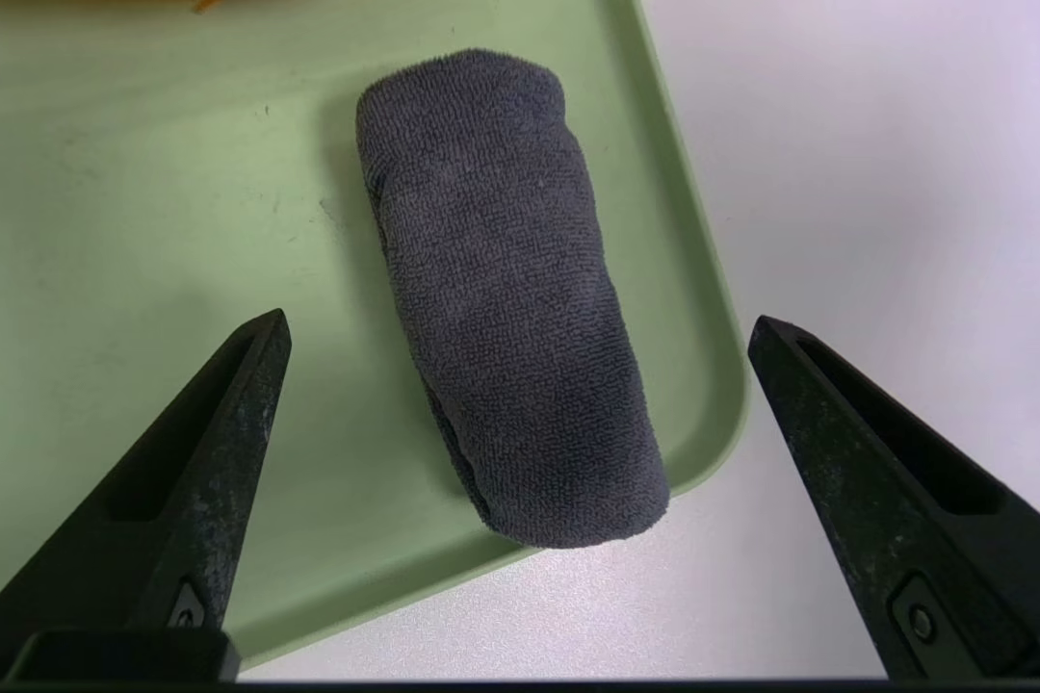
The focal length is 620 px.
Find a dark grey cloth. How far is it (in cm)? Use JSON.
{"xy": [477, 181], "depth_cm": 14.3}
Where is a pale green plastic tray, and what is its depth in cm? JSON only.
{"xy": [109, 191], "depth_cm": 16.9}
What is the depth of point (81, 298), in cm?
16.7
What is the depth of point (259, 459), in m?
0.104
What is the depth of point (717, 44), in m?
0.207
